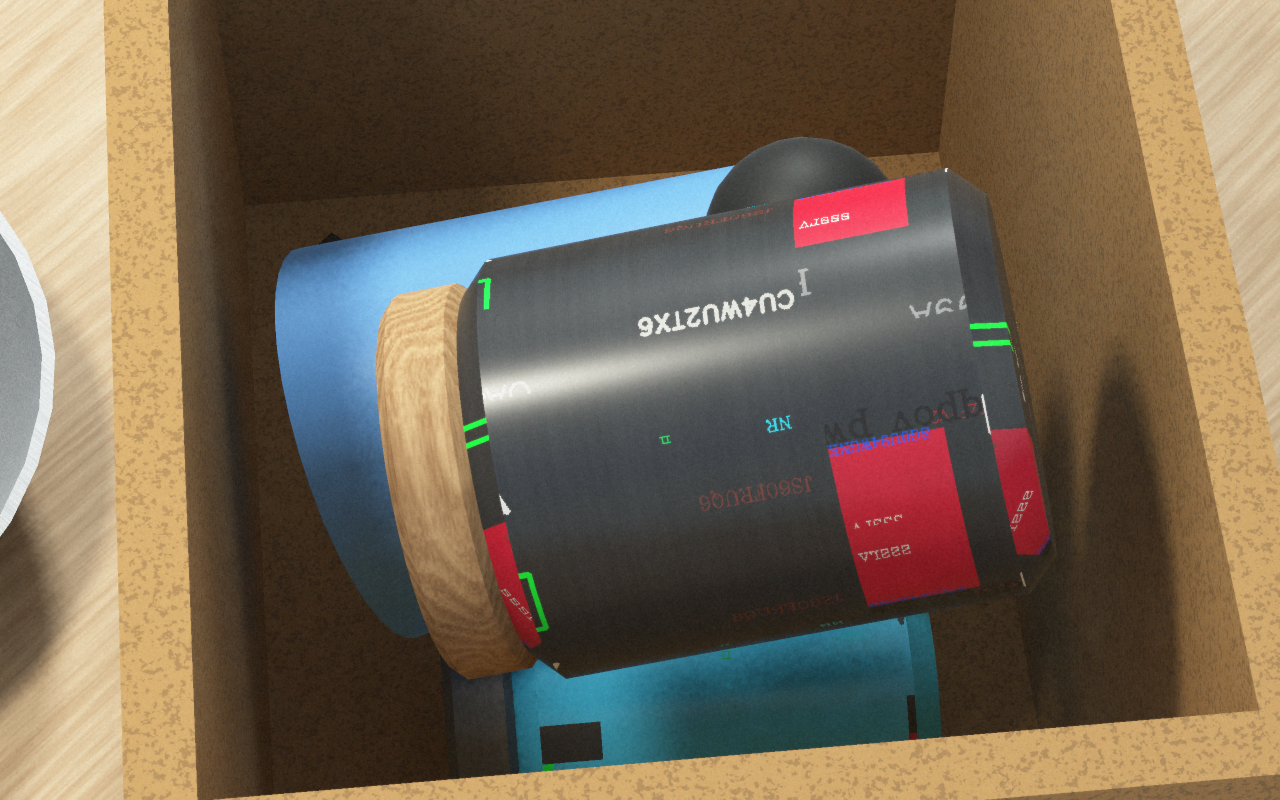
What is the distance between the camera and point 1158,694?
71.4 cm

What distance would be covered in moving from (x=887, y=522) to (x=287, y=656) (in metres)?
0.258

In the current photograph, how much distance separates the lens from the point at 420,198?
94.7cm

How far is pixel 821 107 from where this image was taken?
0.935 meters

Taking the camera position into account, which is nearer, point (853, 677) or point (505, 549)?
point (505, 549)

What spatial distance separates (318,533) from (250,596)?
7.0 centimetres

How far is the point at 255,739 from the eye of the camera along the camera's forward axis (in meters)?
0.801

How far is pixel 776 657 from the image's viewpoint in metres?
0.809

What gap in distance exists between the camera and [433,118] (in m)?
0.923

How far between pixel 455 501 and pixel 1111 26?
0.157m

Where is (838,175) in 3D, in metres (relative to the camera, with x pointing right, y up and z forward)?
(0.038, 0.043, 0.722)

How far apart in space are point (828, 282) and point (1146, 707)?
0.126 meters

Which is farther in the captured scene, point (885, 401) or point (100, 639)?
point (100, 639)

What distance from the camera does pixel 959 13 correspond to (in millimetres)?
900

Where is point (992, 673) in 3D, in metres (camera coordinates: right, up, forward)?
(0.082, -0.064, 0.875)

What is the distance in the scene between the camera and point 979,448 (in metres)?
0.647

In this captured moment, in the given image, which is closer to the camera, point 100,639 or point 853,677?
point 853,677
